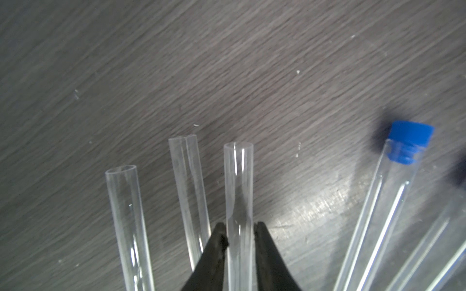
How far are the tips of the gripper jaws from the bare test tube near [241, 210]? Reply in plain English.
The distance separating the bare test tube near [241, 210] from the fingertips is 1.3 cm.
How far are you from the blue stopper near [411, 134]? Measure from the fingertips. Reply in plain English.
Straight-line range from the fingertips to the blue stopper near [411, 134]: 10.6 cm.
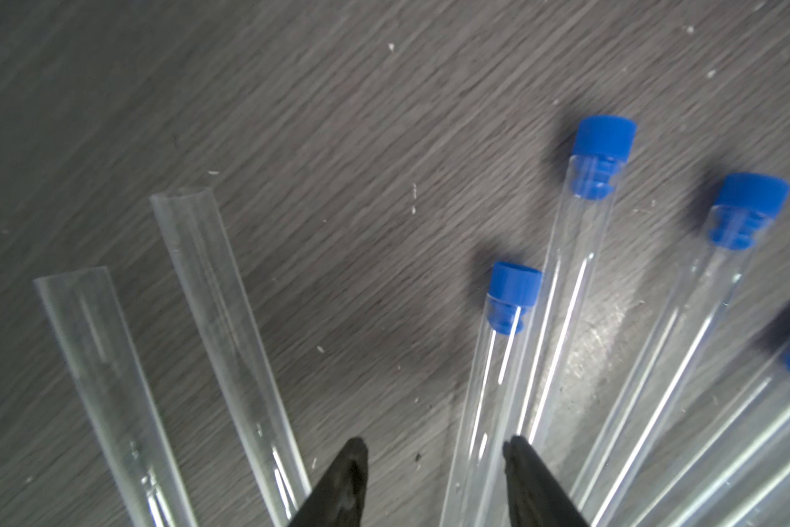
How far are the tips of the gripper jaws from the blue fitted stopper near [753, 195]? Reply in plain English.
The distance separating the blue fitted stopper near [753, 195] from the fingertips is 12.3 cm.
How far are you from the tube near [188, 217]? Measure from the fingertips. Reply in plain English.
Straight-line range from the fingertips to the tube near [188, 217]: 10.3 cm.
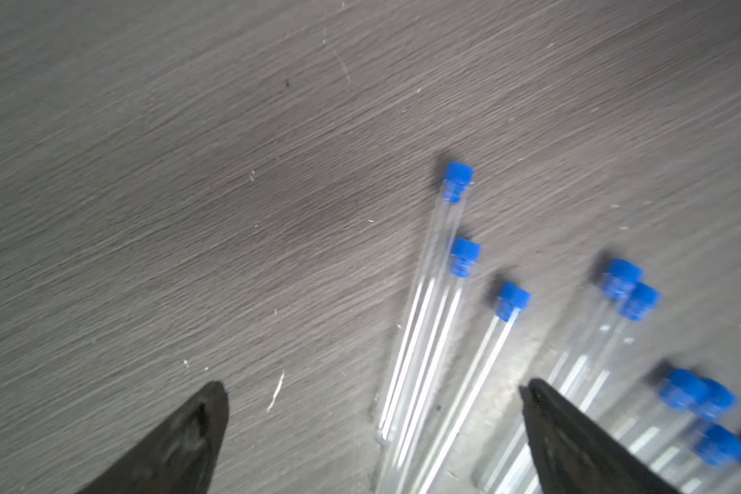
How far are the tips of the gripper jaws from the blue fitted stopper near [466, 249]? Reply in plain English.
The distance separating the blue fitted stopper near [466, 249] from the fingertips is 11.2 cm.
